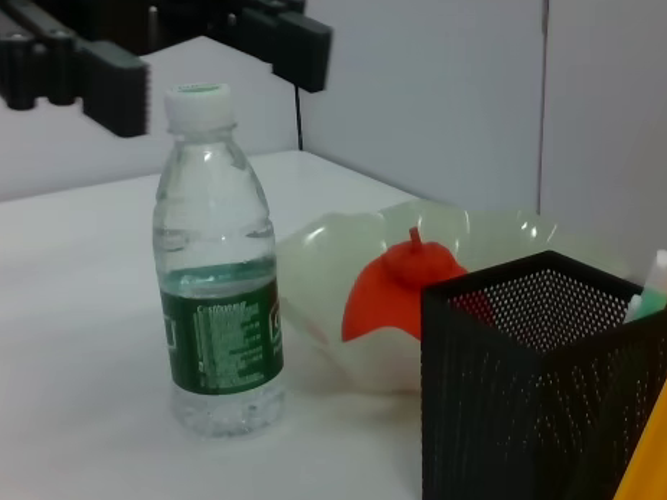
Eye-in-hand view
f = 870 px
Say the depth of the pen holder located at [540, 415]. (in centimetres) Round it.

around 30 centimetres

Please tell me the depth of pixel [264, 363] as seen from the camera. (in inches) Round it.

around 17 inches

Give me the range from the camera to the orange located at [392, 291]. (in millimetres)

around 487 millimetres

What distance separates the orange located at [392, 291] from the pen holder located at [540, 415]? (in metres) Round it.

around 0.19 metres

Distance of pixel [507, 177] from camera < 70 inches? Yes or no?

yes

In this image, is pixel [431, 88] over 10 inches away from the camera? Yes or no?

yes

